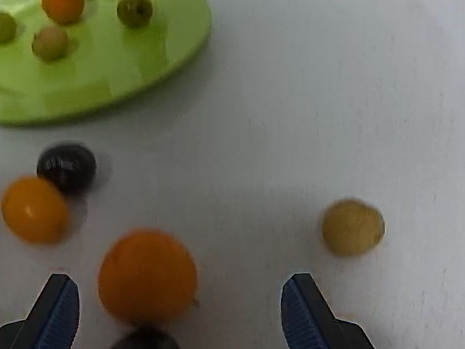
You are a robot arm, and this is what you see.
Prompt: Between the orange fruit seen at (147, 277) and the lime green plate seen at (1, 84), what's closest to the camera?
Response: Should be the orange fruit.

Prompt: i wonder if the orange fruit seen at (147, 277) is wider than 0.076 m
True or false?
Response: False.

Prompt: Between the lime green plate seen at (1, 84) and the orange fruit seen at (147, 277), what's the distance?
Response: Estimated: 0.209 m.

